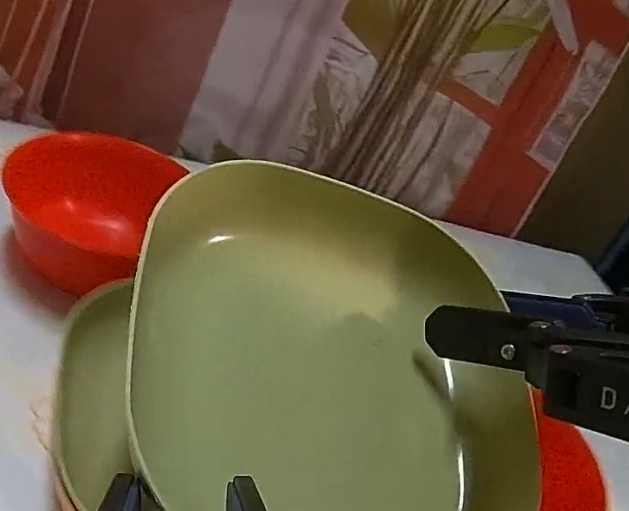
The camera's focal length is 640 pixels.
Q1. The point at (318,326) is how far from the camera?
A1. 8.5in.

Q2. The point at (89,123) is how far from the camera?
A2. 19.5in.

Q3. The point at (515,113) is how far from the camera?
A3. 22.9in.

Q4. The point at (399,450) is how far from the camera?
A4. 7.9in.

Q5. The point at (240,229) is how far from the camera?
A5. 8.7in.

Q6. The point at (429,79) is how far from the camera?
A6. 21.3in.

